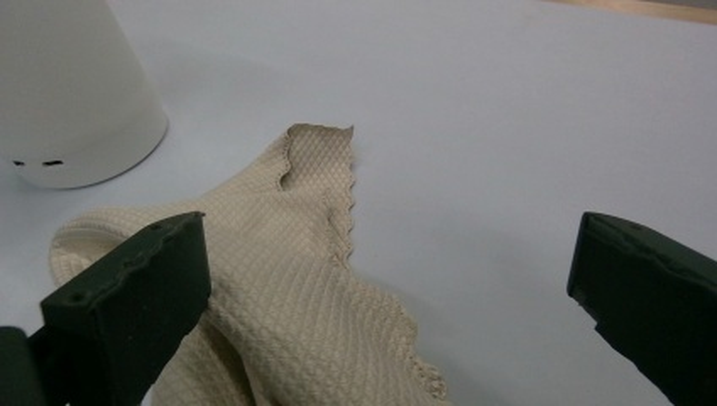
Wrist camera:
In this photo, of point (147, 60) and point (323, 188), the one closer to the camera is point (323, 188).
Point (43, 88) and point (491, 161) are 8.4 inches apart.
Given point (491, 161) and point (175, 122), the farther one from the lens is point (175, 122).
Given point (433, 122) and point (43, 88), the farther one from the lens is point (433, 122).
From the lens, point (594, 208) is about 6.9 inches away.
